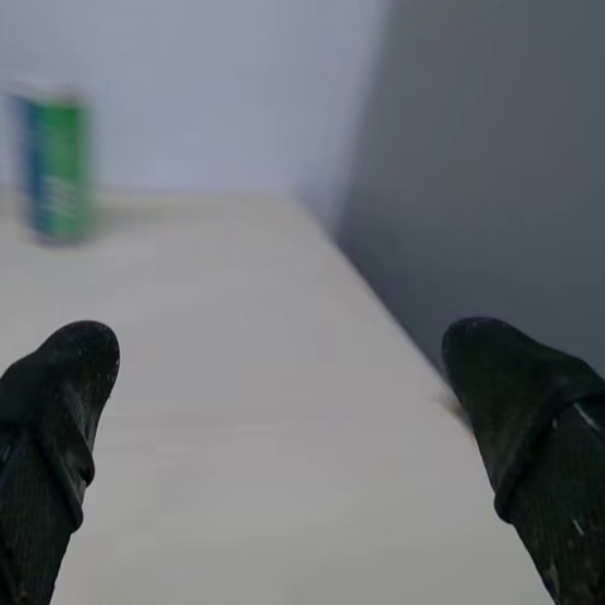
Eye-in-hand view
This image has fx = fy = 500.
How wide do my fingers need to spread to hold the green can, in cm? Leave out the unit.
5.8

Tell me the distance from the camera to the green can. (Unit: cm) Leave out the unit.
42.6

How long is the green can from one end to the other, in cm? Leave out the unit.
13.2

